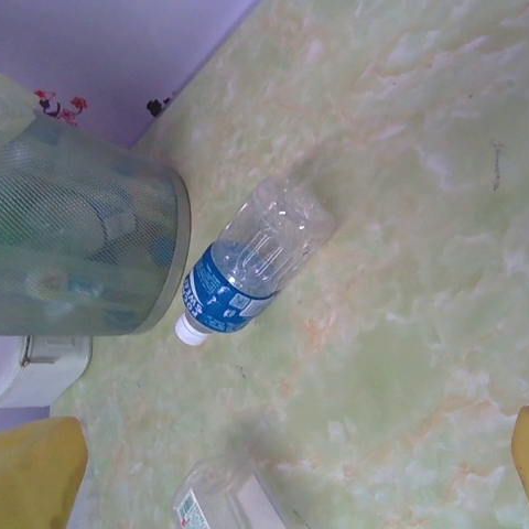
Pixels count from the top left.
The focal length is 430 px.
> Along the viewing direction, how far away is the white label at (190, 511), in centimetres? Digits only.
29.2
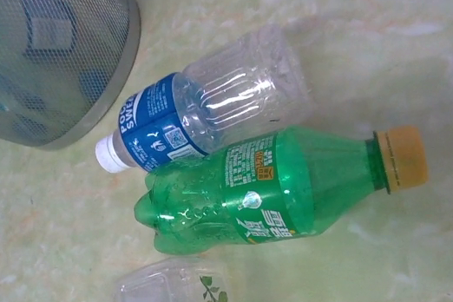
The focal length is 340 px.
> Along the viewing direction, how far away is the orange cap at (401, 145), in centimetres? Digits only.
15.3
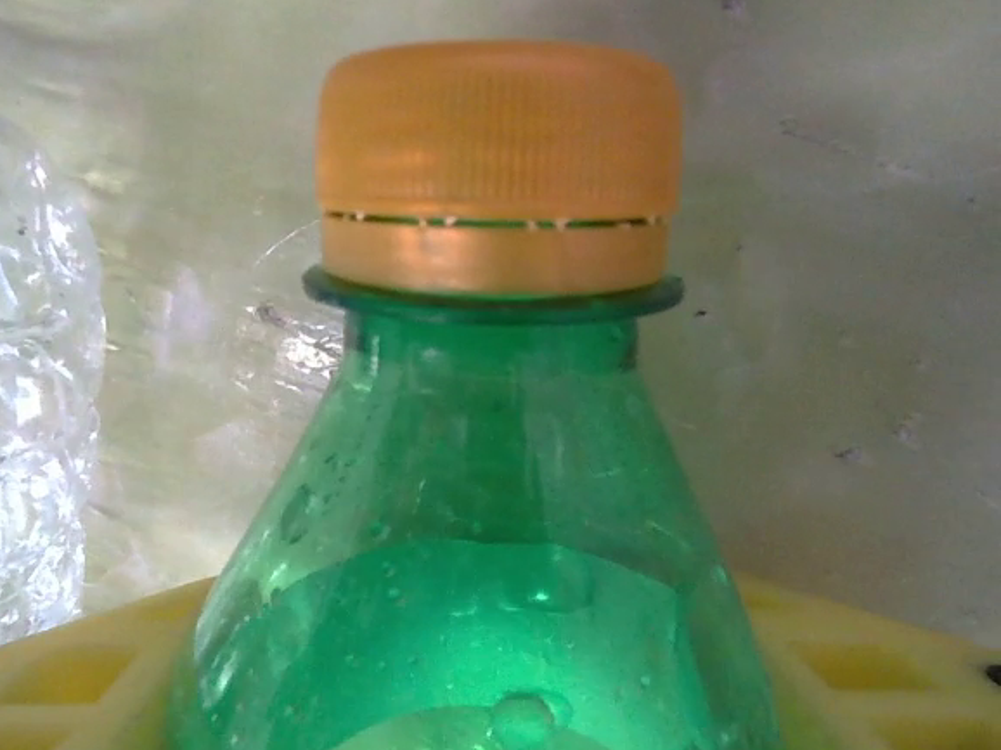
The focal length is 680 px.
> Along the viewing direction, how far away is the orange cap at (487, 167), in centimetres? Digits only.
6.1
